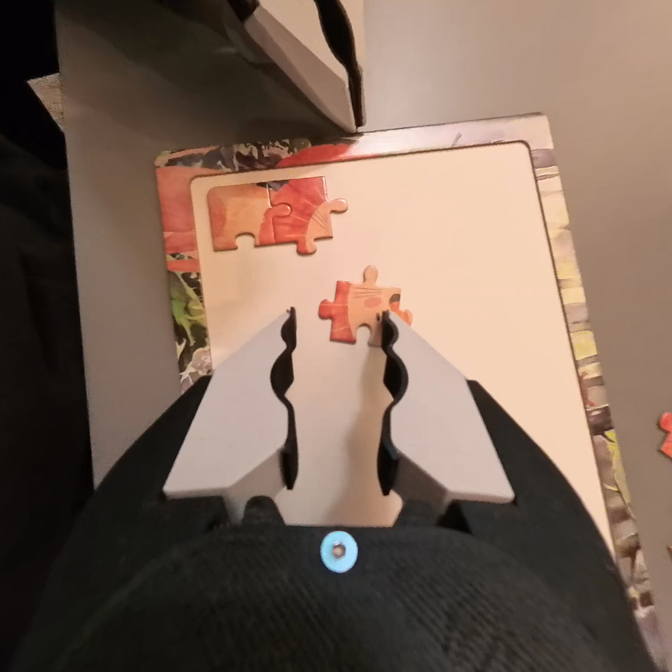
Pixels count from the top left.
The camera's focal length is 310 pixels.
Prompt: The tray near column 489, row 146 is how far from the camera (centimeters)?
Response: Around 17.3 cm.

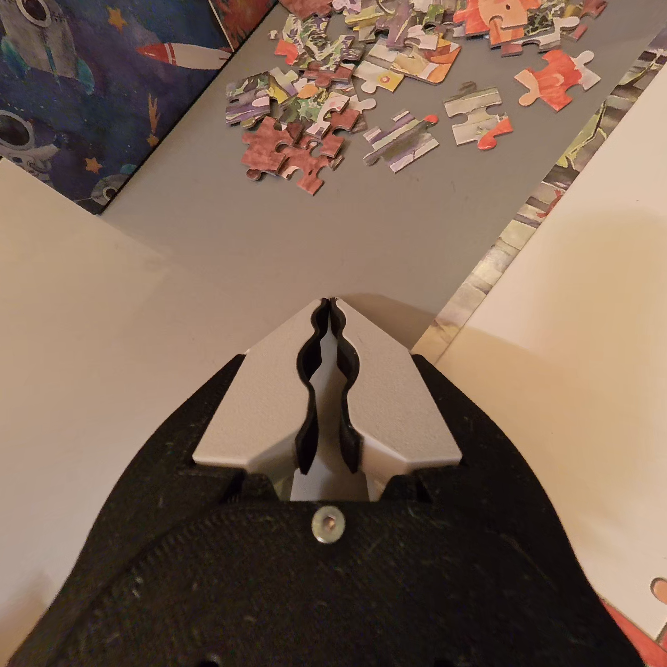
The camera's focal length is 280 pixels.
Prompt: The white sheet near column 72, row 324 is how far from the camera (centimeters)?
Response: Around 17.1 cm.

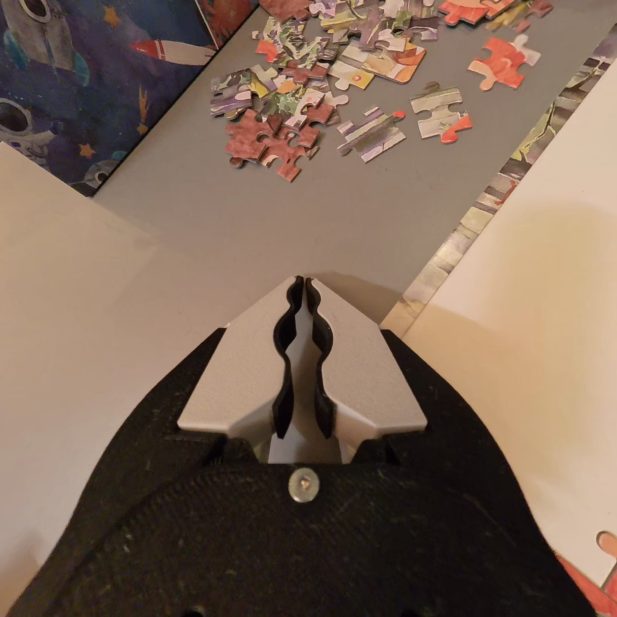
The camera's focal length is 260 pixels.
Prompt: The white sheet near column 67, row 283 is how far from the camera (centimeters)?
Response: Around 17.2 cm.

